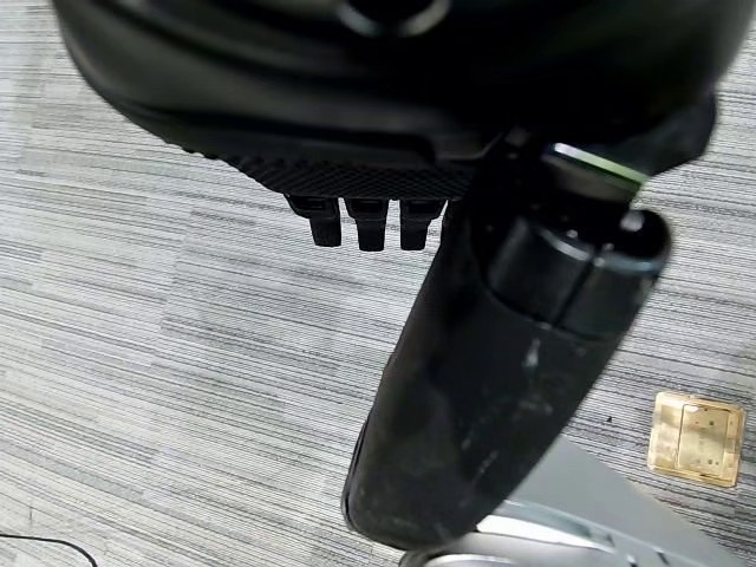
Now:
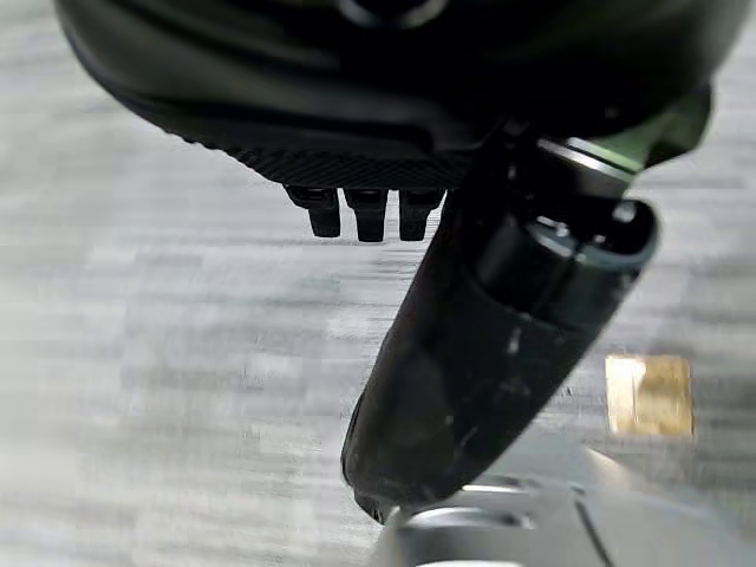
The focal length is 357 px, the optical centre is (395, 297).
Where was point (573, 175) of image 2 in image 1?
on the gripper
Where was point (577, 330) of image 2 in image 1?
on the gripper
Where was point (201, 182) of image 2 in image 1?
hidden
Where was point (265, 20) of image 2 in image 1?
on the gripper
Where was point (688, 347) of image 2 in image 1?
[745, 396]
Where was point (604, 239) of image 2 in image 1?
on the gripper
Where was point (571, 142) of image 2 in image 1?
on the gripper
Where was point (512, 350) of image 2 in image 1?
on the gripper
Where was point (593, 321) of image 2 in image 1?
on the gripper
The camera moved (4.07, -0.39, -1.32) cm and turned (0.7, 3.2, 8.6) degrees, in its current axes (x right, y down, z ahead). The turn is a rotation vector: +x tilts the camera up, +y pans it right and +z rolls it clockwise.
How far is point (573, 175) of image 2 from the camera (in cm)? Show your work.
Match in image 1: it moves with the camera, so can't triangulate
Depth ≈ 5.1 cm
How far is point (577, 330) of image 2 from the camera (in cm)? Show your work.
Match in image 1: it moves with the camera, so can't triangulate
Depth ≈ 5.5 cm
